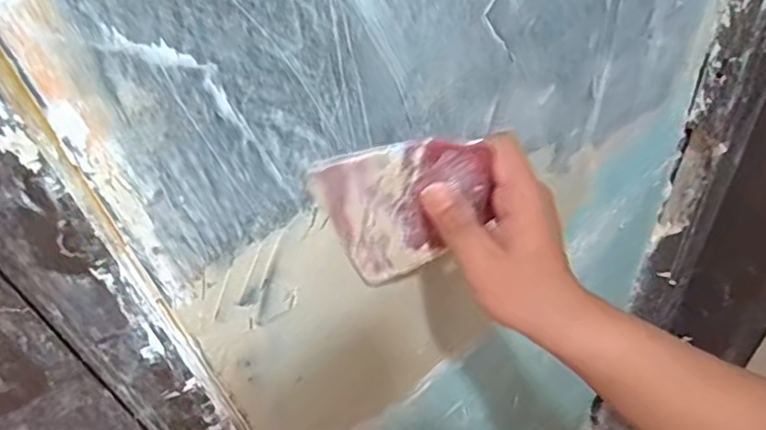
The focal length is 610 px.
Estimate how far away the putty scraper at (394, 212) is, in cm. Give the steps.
Endpoints: (306, 185), (494, 185)
Physical size ~ 11.5 cm
Apparent size = 494 - 306 = 188 px
Distance = focal length * physical size / apparent size = 610 * 11.5 / 188 = 37.3 cm
